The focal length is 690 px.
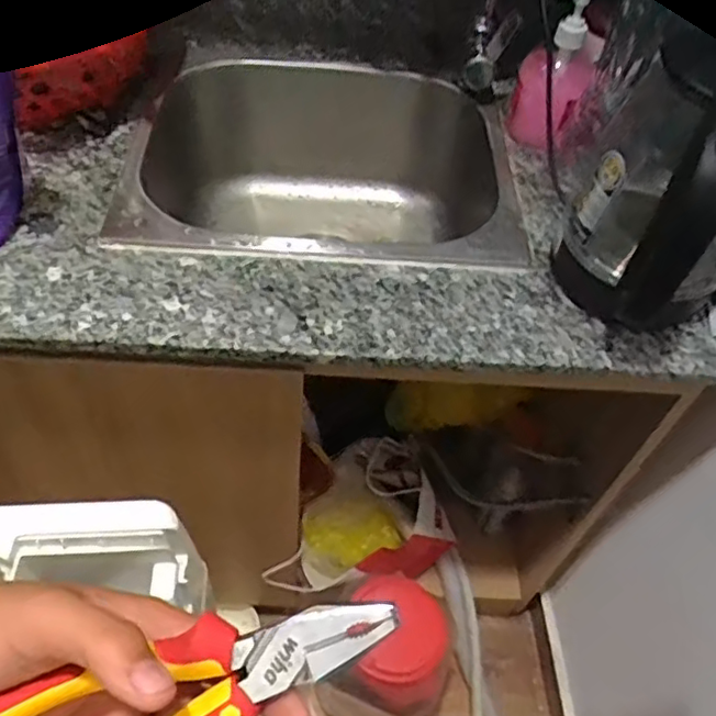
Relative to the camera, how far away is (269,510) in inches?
37.75

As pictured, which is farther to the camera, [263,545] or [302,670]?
[263,545]

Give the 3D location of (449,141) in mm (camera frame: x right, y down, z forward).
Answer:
(121, -287, 911)

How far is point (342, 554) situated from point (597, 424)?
44.1 cm

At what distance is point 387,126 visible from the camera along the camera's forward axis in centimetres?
94.1

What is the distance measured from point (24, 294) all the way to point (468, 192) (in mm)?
569

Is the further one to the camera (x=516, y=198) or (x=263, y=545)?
(x=263, y=545)

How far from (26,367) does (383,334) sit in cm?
37.3

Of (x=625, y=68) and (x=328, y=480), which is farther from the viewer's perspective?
(x=328, y=480)

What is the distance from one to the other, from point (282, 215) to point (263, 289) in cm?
37.8

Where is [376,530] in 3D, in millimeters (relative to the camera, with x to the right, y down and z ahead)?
(27, 262, 1041)

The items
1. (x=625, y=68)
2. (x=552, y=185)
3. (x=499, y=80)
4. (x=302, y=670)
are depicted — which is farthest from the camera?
(x=499, y=80)

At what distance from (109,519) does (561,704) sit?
0.987 metres

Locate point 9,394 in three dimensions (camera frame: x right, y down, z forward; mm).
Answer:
(-374, 39, 739)

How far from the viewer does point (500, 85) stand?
32.88 inches

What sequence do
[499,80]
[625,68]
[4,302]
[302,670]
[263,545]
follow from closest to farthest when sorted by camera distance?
[302,670] → [4,302] → [625,68] → [499,80] → [263,545]

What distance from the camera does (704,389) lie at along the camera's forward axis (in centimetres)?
67.5

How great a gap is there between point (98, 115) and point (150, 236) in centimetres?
19.2

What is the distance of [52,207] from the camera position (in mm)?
687

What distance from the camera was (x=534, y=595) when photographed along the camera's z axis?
1240mm

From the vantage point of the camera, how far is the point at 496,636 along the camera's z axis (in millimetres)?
1267

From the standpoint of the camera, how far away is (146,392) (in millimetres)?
751

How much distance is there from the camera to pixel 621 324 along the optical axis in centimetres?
64.9
